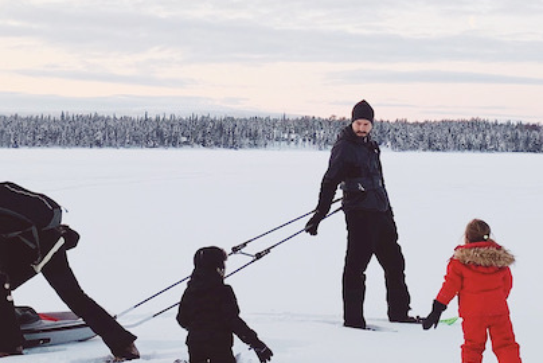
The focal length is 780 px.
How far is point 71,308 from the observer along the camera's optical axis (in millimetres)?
5882

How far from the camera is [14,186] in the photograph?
5.70 metres

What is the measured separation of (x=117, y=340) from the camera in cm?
583

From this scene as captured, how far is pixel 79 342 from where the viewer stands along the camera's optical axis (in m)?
6.48

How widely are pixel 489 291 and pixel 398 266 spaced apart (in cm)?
221

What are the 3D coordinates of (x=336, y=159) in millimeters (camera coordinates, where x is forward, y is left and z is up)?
(7064, -590, 201)

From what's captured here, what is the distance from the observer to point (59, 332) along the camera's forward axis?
6327 millimetres

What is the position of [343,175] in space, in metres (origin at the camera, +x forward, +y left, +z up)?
(7.03, -0.65, 0.06)

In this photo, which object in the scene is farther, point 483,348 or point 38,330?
point 38,330

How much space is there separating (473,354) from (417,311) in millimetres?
2929

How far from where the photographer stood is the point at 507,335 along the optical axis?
514 centimetres

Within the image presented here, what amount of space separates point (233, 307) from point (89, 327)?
156 centimetres

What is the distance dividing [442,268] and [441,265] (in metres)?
0.19

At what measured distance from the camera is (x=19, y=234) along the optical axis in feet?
18.6

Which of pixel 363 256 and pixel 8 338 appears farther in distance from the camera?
pixel 363 256

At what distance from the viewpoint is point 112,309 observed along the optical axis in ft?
26.5

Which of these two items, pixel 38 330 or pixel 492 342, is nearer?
pixel 492 342

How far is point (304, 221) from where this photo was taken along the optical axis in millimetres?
17017

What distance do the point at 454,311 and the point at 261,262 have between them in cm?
407

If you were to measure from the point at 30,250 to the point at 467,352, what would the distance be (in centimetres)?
314

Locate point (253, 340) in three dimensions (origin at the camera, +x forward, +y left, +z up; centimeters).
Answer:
(528, 12, -105)
